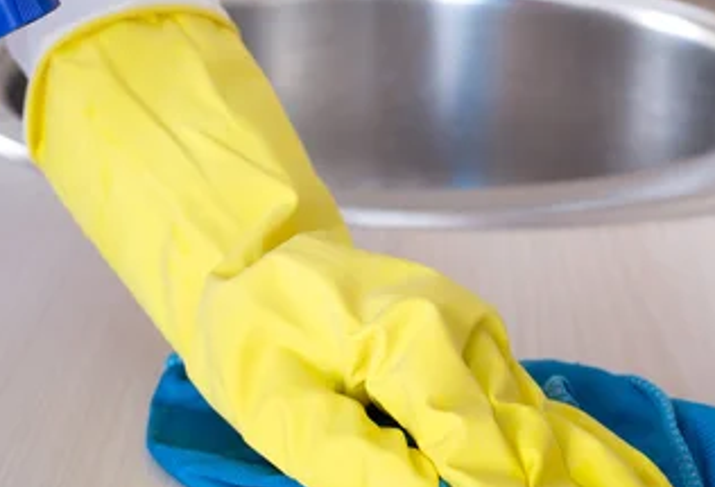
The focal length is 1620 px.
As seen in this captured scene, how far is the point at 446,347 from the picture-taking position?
0.57 m

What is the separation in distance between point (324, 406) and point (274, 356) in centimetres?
3

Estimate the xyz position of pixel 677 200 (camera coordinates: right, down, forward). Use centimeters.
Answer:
(17, -2, 87)

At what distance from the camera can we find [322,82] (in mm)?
1336

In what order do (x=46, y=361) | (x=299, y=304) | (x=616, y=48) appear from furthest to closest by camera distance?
(x=616, y=48)
(x=46, y=361)
(x=299, y=304)

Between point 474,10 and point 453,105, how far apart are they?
87 mm

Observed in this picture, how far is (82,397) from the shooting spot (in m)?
0.68

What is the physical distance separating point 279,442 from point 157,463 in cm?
8

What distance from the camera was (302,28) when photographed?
1308 millimetres

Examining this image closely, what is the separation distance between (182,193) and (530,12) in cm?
66

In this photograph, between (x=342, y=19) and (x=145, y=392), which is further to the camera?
(x=342, y=19)

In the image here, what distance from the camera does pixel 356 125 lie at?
134cm

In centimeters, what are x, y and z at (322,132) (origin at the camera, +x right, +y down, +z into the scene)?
(-3, -9, 134)

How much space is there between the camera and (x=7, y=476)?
2.06 feet

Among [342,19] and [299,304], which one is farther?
[342,19]

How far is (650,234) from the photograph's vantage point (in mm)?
822

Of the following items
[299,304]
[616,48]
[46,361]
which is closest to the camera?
[299,304]

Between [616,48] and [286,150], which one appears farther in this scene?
[616,48]

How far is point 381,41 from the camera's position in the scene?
1.32m

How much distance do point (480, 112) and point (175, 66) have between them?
65cm

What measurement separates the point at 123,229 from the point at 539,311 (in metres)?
0.20

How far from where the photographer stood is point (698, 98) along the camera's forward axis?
119 centimetres

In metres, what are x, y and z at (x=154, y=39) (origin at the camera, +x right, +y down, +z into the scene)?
(-0.09, -0.09, 0.71)
